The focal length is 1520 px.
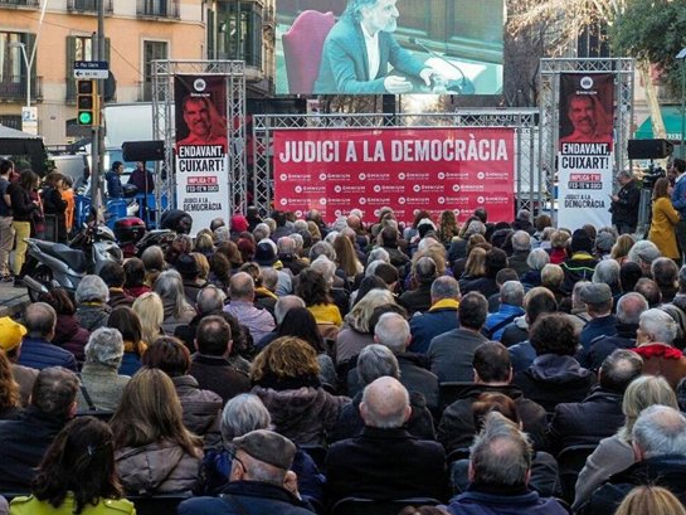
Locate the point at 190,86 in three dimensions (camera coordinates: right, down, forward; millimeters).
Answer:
(-2576, -2896, 25818)

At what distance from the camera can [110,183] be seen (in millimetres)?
31234

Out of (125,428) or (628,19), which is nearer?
(125,428)

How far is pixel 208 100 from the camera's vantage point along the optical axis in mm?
25736

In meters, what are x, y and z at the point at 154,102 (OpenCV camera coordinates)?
(-3.37, -2.76, 27.21)

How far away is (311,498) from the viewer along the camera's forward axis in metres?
6.64

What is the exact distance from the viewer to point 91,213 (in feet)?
83.7

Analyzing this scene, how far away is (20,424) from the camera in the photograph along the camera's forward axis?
6828mm

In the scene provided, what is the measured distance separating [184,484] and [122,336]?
9.12 feet

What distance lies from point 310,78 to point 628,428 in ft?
101

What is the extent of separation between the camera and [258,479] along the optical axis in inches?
226

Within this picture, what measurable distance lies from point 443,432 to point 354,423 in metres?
0.44

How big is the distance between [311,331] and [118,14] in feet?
174

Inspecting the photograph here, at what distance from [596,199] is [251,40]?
48.2 m

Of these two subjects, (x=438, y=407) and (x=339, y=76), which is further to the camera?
(x=339, y=76)

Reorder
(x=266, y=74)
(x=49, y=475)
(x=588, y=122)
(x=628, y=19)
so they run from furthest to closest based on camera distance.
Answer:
1. (x=266, y=74)
2. (x=628, y=19)
3. (x=588, y=122)
4. (x=49, y=475)

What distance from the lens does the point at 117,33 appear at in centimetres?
6100

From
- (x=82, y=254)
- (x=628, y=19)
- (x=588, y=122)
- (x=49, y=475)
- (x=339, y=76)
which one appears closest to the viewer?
(x=49, y=475)

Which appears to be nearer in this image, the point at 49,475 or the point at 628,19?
the point at 49,475

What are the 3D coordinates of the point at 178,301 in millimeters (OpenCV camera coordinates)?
(-1302, 348, 12040)

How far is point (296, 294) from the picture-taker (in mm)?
12002

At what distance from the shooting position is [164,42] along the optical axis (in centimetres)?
6283

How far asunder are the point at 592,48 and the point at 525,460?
179 feet
